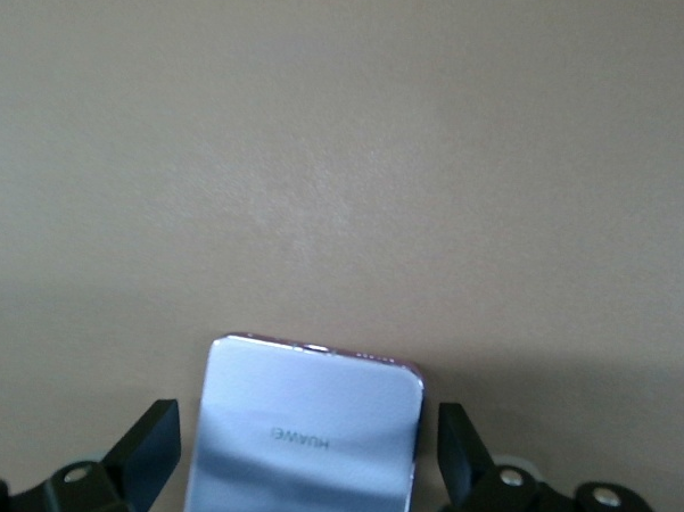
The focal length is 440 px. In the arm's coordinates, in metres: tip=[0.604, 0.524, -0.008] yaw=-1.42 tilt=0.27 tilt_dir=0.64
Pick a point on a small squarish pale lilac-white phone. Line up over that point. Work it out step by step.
Small squarish pale lilac-white phone: at (305, 445)
Going straight down, the gripper lands at: (312, 413)
Error right in the picture ≈ 0.000 m
Error up in the picture ≈ -0.009 m
Picture right, in the arm's axes = (cos(yaw), sin(yaw)) = (cos(-1.42), sin(-1.42)) = (0.150, -0.989)
Picture up, in the arm's axes = (-sin(yaw), cos(yaw)) = (0.989, 0.150)
Move = error right * picture right + error up * picture up = 0.000 * (0.150, -0.989) + (-0.009) * (0.989, 0.150) = (-0.009, -0.001) m
Target = tip + move = (0.604, 0.524) + (-0.009, -0.001) = (0.595, 0.523) m
Length of the move = sqrt((-0.009)^2 + (-0.001)^2) = 0.009 m
Lined up already (within 0.02 m)? 0.009 < 0.02, so yes
